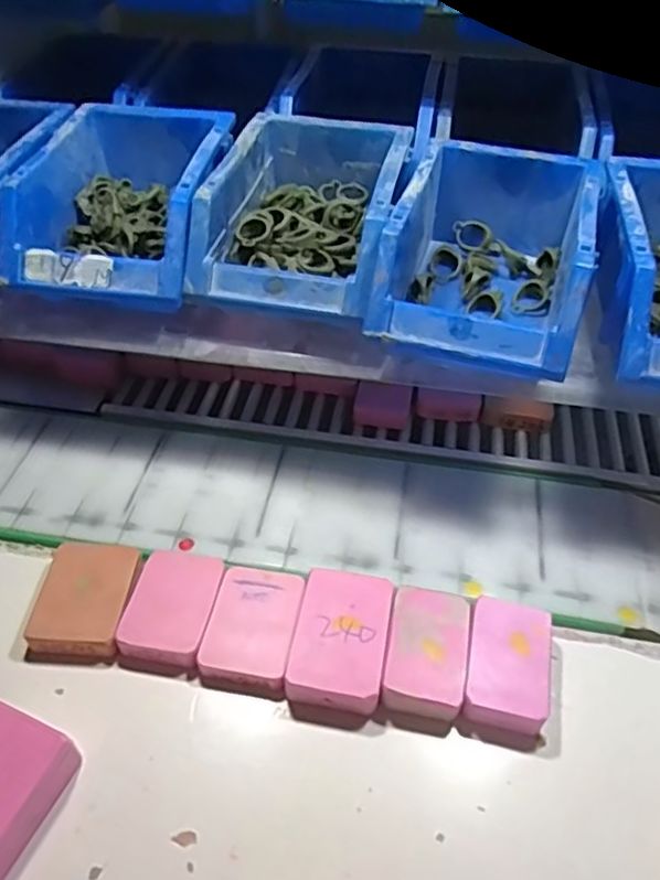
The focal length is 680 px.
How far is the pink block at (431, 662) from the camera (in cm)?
40.3
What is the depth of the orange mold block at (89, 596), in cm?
42.7
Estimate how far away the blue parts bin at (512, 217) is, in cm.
45.3
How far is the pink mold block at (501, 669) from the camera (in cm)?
39.9
